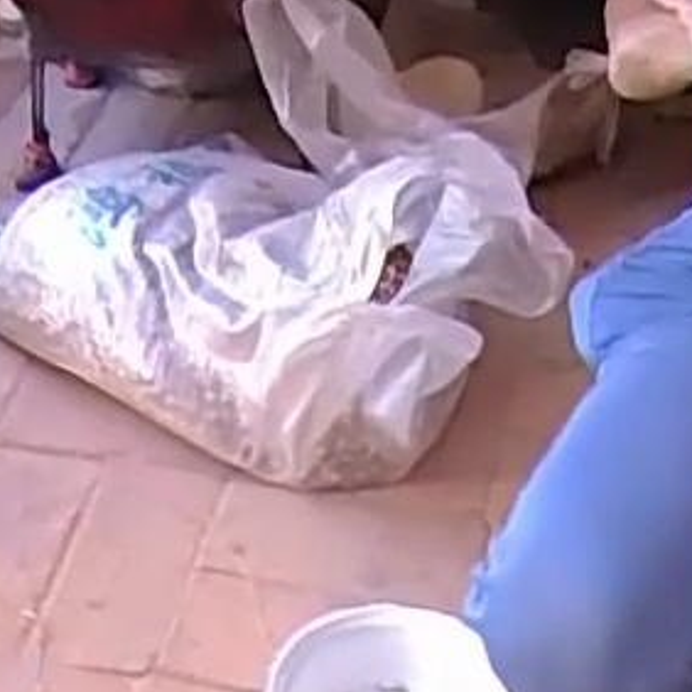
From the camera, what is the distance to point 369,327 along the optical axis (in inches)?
42.05

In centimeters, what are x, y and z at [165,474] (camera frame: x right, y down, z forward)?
(-15.9, 11.4, 122.8)

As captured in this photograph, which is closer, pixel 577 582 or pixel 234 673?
pixel 577 582

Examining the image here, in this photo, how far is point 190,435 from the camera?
48.24 inches

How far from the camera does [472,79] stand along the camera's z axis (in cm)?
157.8

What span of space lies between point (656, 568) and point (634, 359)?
141mm

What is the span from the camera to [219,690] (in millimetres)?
1050

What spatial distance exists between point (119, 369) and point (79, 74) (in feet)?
1.829

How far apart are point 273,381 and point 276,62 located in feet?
1.033

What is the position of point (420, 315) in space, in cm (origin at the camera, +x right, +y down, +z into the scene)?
(6.1, -2.4, 114.6)

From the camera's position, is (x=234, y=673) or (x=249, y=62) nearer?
(x=234, y=673)

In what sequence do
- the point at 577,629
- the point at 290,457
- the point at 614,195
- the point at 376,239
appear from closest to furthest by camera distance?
the point at 577,629 < the point at 376,239 < the point at 290,457 < the point at 614,195

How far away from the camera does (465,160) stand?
1174mm

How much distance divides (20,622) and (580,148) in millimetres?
858

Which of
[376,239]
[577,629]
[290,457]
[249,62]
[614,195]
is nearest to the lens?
[577,629]

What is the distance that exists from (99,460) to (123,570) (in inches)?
4.94

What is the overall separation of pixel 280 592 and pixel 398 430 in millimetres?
212

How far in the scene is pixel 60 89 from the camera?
5.514 ft

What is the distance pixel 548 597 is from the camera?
2.081 ft

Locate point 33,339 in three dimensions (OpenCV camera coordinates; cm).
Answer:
(-28.8, -0.5, 128.3)

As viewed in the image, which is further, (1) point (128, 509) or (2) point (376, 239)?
(1) point (128, 509)

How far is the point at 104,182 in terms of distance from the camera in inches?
51.10

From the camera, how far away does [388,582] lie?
43.74 inches
